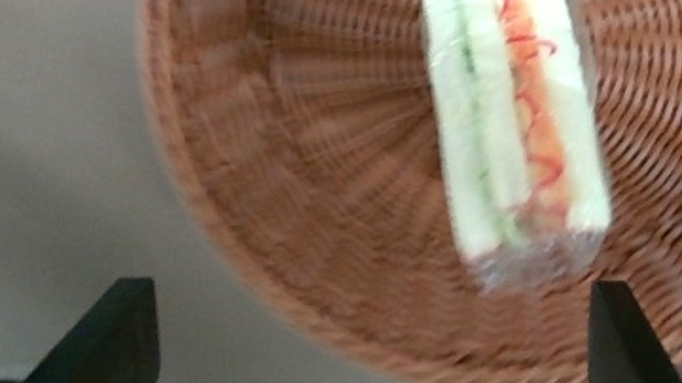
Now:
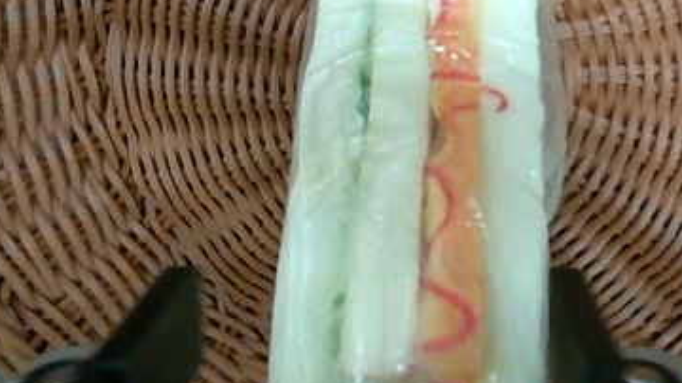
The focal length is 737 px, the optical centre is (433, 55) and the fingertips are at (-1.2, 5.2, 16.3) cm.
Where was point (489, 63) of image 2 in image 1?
[540, 27]
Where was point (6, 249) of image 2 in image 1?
[240, 216]
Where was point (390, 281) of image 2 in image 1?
[509, 158]
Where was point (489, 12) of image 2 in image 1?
out of view
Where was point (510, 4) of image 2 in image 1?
out of view
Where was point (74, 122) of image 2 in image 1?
[261, 126]
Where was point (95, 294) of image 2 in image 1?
[298, 239]
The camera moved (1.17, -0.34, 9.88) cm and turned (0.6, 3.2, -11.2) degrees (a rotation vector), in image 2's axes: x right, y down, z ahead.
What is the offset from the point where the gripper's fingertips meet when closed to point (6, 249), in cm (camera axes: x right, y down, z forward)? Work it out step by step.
Match in image 1: (240, 216)
Lens distortion: small
Corrected for the turn = (240, 216) rotated by (-0.6, -3.2, 11.2) degrees = (166, 182)
Parallax in x = 166 − 6 = 160 px
Pixels from centre = 166 − 433 = -267 px
Depth = (focal length × move right − pixels from centre × move ahead) / parallax = (737 × 1.17 − (-267) × 9.88) / 160 = (862.29 − (-2637.96)) / 160 = 3500.25 / 160 = 21.9 cm
Right of the camera = (x − centre x) × depth / focal length = (6 − 433) × 21.9 / 737 = -12.7 cm
Down from the camera = (y − centre y) × depth / focal length = (249 − 55) × 21.9 / 737 = 5.8 cm
From the fingertips = (right, down, depth) − fingertips = (-12.7, 5.8, 21.9) − (-1.2, 5.2, 16.3) = (-11.5, 0.6, 5.6) cm
Would closing now pinch that exact spot? no
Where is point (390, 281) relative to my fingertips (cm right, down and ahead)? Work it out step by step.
Match in image 1: (509, 158)
Lens distortion: small
Corrected for the turn = (509, 158) rotated by (-0.6, -3.2, 11.2) degrees = (446, 174)
Parallax in y = 174 − 281 = -107 px
Pixels from centre = 174 − 55 = 119 px
Depth = (focal length × move down − pixels from centre × move ahead) / parallax = (737 × (-0.34) − 119 × 9.88) / (-107) = (-250.58 − 1175.72) / (-107) = -1426.3 / (-107) = 13.3 cm
Right of the camera = (x − centre x) × depth / focal length = (390 − 433) × 13.3 / 737 = -0.8 cm
Down from the camera = (y − centre y) × depth / focal length = (281 − 55) × 13.3 / 737 = 4.1 cm
From the fingertips = (right, down, depth) − fingertips = (-0.8, 4.1, 13.3) − (-1.2, 5.2, 16.3) = (0.4, -1.1, -3.0) cm
Would closing now pinch that exact spot? maybe
